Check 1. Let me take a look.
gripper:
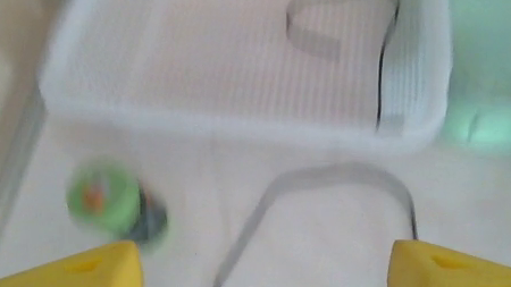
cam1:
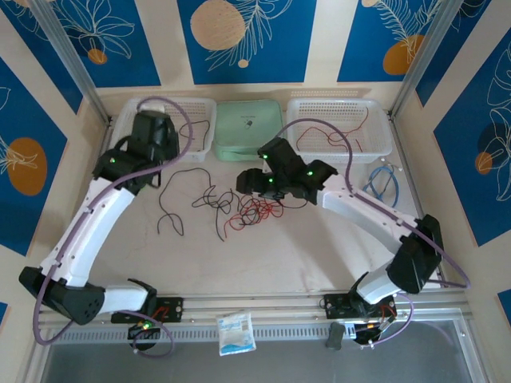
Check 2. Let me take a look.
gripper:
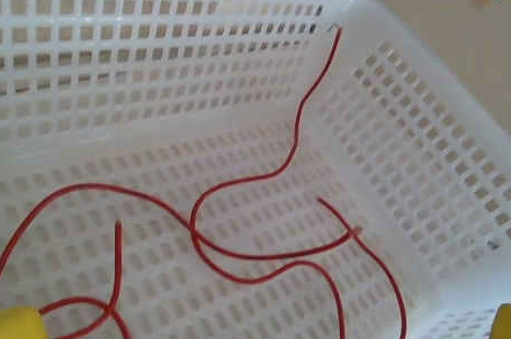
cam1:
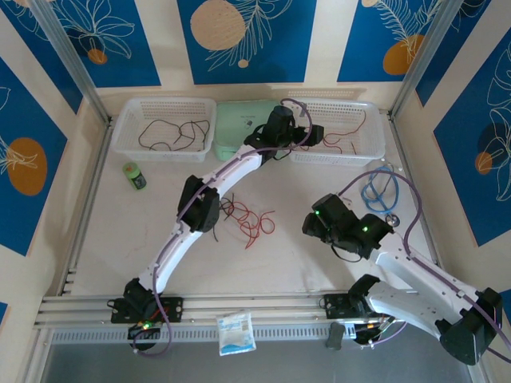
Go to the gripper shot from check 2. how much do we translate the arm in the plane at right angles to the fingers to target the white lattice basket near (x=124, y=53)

left by 7.9 cm / up by 2.1 cm

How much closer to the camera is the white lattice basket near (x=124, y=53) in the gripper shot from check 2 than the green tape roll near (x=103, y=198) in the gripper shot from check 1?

8.4 cm

